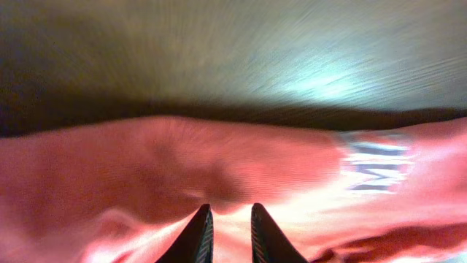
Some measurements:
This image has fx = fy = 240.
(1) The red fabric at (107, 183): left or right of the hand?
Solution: left
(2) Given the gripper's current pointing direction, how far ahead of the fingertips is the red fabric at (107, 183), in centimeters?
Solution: 0.9 centimeters
